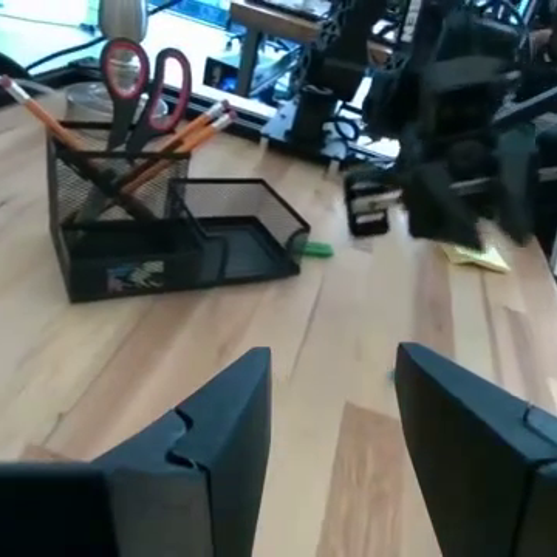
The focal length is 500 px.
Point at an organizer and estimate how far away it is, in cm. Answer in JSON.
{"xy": [231, 237], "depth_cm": 50.5}
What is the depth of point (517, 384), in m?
0.434
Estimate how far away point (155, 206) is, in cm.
42.9
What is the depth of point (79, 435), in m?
0.292
